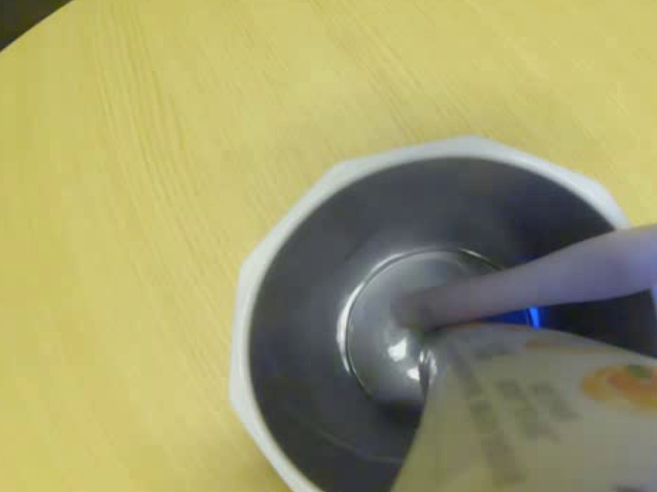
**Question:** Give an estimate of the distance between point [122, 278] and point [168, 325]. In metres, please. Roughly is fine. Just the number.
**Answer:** 0.05

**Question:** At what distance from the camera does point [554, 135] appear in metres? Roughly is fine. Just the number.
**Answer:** 0.25

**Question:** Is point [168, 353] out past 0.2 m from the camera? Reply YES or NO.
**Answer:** YES

